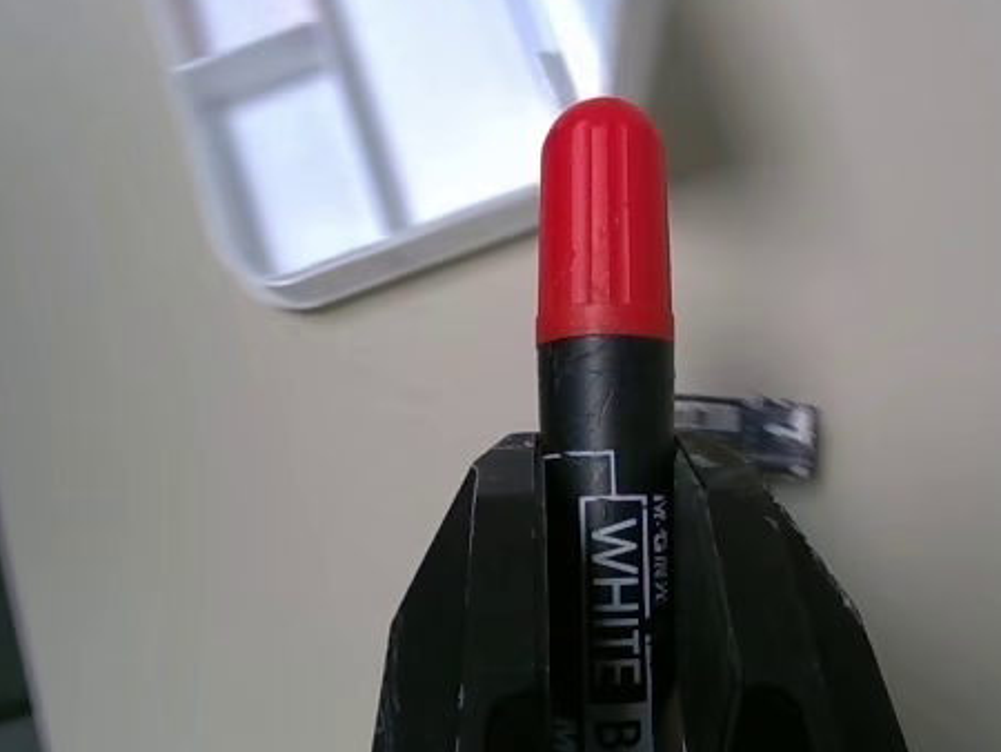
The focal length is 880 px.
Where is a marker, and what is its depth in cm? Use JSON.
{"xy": [606, 239], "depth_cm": 11.2}
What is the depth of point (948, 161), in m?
0.198
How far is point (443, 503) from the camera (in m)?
0.199
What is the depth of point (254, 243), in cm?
21.3
